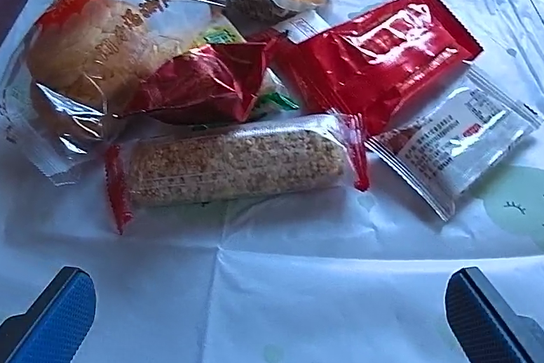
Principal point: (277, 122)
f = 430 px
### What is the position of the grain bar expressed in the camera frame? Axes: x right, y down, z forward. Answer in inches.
(-0.5, 0.5, 6.7)

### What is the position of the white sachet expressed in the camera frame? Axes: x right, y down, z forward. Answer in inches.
(3.5, 0.0, 7.2)

